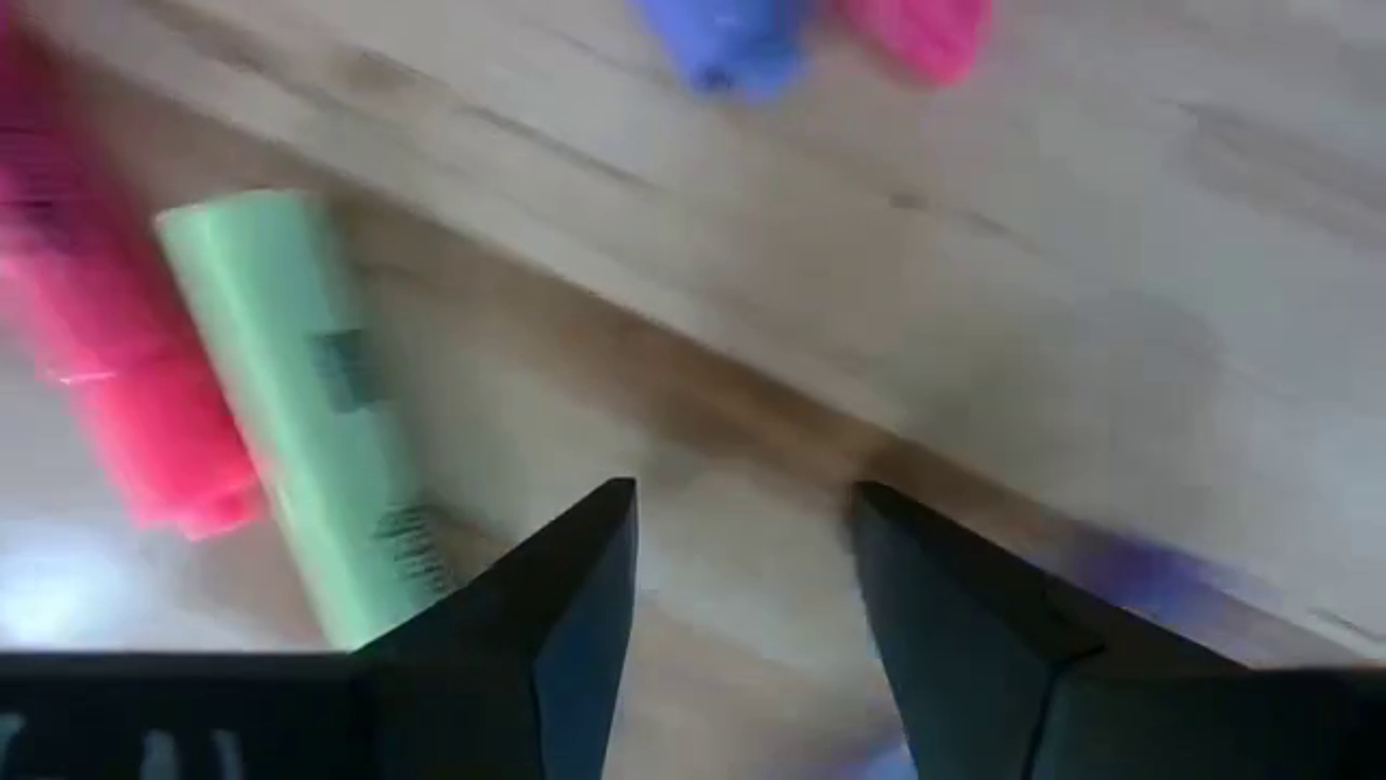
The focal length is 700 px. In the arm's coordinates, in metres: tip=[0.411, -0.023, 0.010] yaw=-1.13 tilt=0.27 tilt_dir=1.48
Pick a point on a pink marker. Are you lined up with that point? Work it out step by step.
Pink marker: at (89, 289)
Spot straight below the gripper: (763, 516)
Offset right in the image ≈ -0.103 m
Offset up in the image ≈ 0.037 m
Image right, in the arm's axes = (cos(yaw), sin(yaw)) = (cos(-1.13), sin(-1.13)) = (0.427, -0.904)
Image up, in the arm's axes = (-sin(yaw), cos(yaw)) = (0.904, 0.427)
Move = offset right · image right + offset up · image up = -0.103 · (0.427, -0.904) + 0.037 · (0.904, 0.427) = (-0.011, 0.109) m
Goal = tip + move = (0.411, -0.023) + (-0.011, 0.109) = (0.400, 0.086) m
Distance to move = √((-0.011)² + 0.109²) = 0.110 m
Lined up (within 0.02 m)? 0.110 ≥ 0.02, so no
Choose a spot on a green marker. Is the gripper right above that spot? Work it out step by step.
Green marker: at (247, 241)
Spot straight below the gripper: (763, 516)
Offset right in the image ≈ -0.072 m
Offset up in the image ≈ 0.043 m
Image right, in the arm's axes = (cos(yaw), sin(yaw)) = (cos(-1.13), sin(-1.13)) = (0.427, -0.904)
Image up, in the arm's axes = (-sin(yaw), cos(yaw)) = (0.904, 0.427)
Move = offset right · image right + offset up · image up = -0.072 · (0.427, -0.904) + 0.043 · (0.904, 0.427) = (0.008, 0.083) m
Goal = tip + move = (0.411, -0.023) + (0.008, 0.083) = (0.419, 0.060) m
Distance to move = √(0.008² + 0.083²) = 0.083 m
Lined up (within 0.02 m)? 0.083 ≥ 0.02, so no
